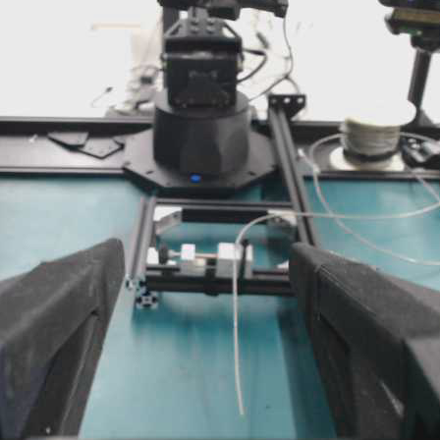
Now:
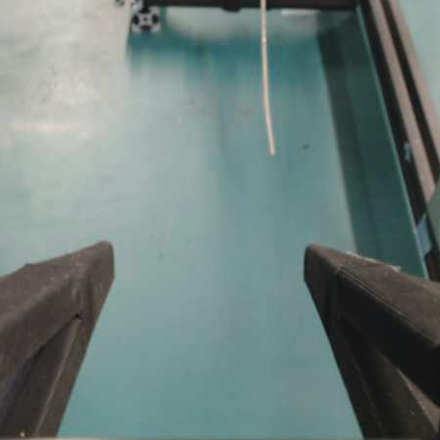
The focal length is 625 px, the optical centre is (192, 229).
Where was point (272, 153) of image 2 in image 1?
[241, 413]
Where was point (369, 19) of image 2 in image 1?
hidden
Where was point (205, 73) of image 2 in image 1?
[191, 343]
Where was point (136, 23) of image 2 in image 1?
[139, 302]
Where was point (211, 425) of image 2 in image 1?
out of view
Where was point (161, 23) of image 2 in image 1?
[158, 302]
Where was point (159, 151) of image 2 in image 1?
[155, 408]
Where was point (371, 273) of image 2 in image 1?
on the gripper
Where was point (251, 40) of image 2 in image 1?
[227, 317]
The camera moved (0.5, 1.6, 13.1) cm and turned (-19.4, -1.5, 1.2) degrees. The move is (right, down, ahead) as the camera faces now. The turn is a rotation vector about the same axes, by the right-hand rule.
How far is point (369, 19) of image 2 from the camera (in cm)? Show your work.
In image 1: hidden, so can't triangulate
Depth by eye ≈ 41.4 cm
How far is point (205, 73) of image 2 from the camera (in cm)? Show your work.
In image 1: (191, 343)
Lens distortion: small
Corrected for the turn = (191, 343) rotated by (19.4, 1.5, -1.2) degrees = (208, 129)
Parallax in y = 129 - 73 = 56 px
Pixels from centre = 129 - 229 = -100 px
Depth = (focal length * move down - pixels from centre * move ahead) / parallax = (625 * 1.6 - (-100) * 13.1) / 56 = (1000 - (-1310)) / 56 = 2310 / 56 = 41.2 cm
